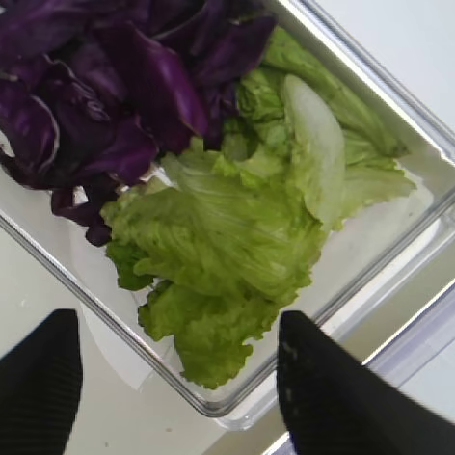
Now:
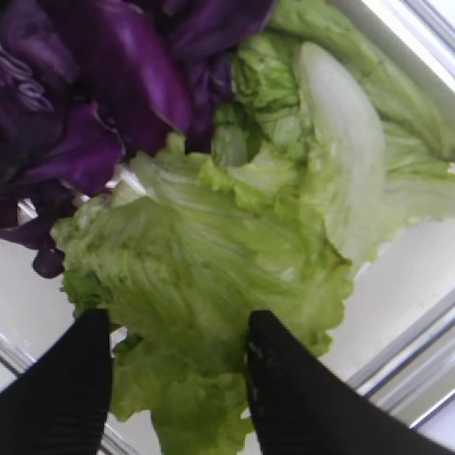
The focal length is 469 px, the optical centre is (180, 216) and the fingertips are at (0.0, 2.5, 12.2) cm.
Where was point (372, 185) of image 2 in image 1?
[336, 173]
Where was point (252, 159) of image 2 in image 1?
[251, 156]
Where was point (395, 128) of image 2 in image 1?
[352, 134]
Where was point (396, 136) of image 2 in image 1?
[353, 139]
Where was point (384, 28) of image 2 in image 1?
[341, 64]
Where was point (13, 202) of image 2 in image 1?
[70, 190]
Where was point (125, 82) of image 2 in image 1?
[162, 101]
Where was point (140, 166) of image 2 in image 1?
[168, 164]
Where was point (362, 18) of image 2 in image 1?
[326, 58]
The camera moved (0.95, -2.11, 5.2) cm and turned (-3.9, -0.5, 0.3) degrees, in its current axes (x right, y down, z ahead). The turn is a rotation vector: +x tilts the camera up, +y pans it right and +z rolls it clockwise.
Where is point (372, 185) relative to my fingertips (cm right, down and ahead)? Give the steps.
Match in image 1: (336, 173)
Lens distortion: small
Corrected for the turn = (336, 173) rotated by (3.9, 0.5, -0.3) degrees = (342, 140)
Shift in y = 140 − 185 = -45 px
Pixels from centre = 140 − 216 = -76 px
Depth = (focal length × move down − pixels from centre × move ahead) / shift = (469 × (-2.11) − (-76) × 5.2) / (-45) = (-989.59 − (-395.2)) / (-45) = -594.39 / (-45) = 13.2 cm
Right of the camera = (x − centre x) × depth / focal length = (372 − 180) × 13.2 / 469 = 5.4 cm
Down from the camera = (y − centre y) × depth / focal length = (185 − 216) × 13.2 / 469 = -0.9 cm
From the fingertips = (right, down, depth) − fingertips = (5.4, -0.9, 13.2) − (0.0, 2.5, 12.2) = (5.4, -3.4, 1.0) cm
Would closing now pinch that exact spot? no
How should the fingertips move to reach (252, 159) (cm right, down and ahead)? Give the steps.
Match in image 1: (251, 156)
Lens distortion: small
Corrected for the turn = (251, 156) rotated by (3.9, 0.5, -0.3) degrees = (256, 123)
Shift in y = 123 − 159 = -36 px
Pixels from centre = 123 − 216 = -93 px
Depth = (focal length × move down − pixels from centre × move ahead) / shift = (469 × (-2.11) − (-93) × 5.2) / (-36) = (-989.59 − (-483.6)) / (-36) = -505.99 / (-36) = 14.1 cm
Right of the camera = (x − centre x) × depth / focal length = (252 − 180) × 14.1 / 469 = 2.2 cm
Down from the camera = (y − centre y) × depth / focal length = (159 − 216) × 14.1 / 469 = -1.7 cm
From the fingertips = (right, down, depth) − fingertips = (2.2, -1.7, 14.1) − (0.0, 2.5, 12.2) = (2.2, -4.2, 1.9) cm
Would closing now pinch that exact spot? no
